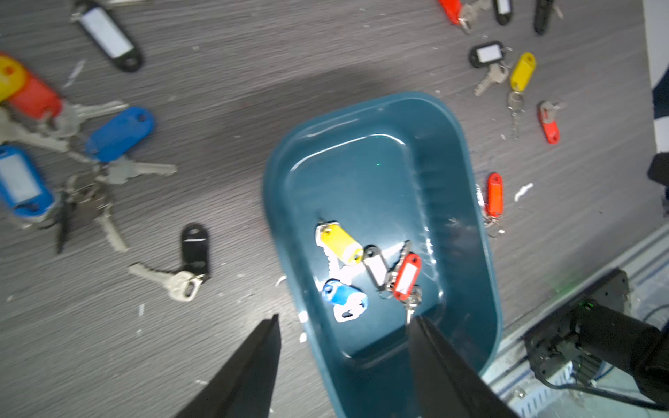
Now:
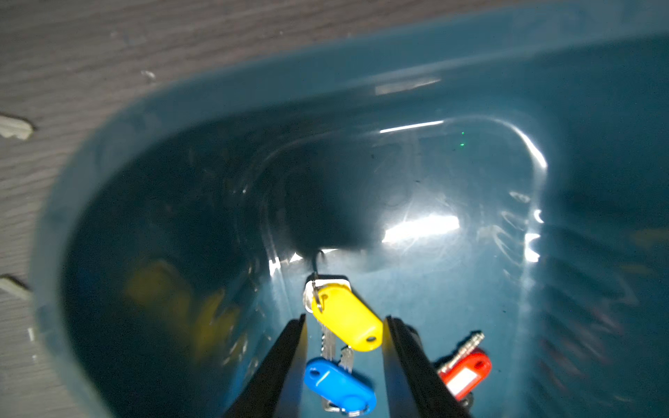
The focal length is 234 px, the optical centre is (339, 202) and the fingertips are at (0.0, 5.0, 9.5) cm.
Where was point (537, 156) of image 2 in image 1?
[400, 145]
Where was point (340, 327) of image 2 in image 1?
[338, 249]
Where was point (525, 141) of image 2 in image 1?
[394, 140]
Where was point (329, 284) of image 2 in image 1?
[329, 225]
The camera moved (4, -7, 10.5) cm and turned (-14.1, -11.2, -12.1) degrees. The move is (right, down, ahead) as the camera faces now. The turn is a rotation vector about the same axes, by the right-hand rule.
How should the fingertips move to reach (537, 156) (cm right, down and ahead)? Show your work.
Same point in image 1: (400, 145)
Lens distortion: small, but non-square pixels can throw off triangulation
Depth ≈ 9.1 cm
Right of the camera = (x − centre x) × depth ÷ focal length = (537 − 339) × 9.1 ÷ 234 = 7.7 cm
Down from the camera = (y − centre y) × depth ÷ focal length = (156 − 202) × 9.1 ÷ 234 = -1.8 cm
Offset = (right, down, depth) − fingertips = (7.7, -1.8, 9.1) − (0.0, 5.0, 9.5) = (7.7, -6.8, -0.4) cm
Would the fingertips close on that exact spot? no
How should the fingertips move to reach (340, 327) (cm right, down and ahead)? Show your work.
Same point in image 1: (338, 249)
Lens distortion: small
Corrected for the turn = (338, 249) rotated by (14.1, 11.2, 12.1) degrees = (380, 195)
Shift in y = 195 − 327 = -132 px
Pixels from centre = 195 − 202 = -7 px
Depth = (focal length × move down − pixels from centre × move ahead) ÷ shift = (234 × (-7) − (-7) × 10.5) ÷ (-132) = (-1638 − (-73.5)) ÷ (-132) = -1564.5 ÷ (-132) = 11.9 cm
Right of the camera ≈ 0.1 cm
Down from the camera ≈ 6.0 cm
Offset = (right, down, depth) − fingertips = (0.1, 6.0, 11.9) − (0.0, 5.0, 9.5) = (0.1, 1.0, 2.4) cm
Would the fingertips close on that exact spot? no
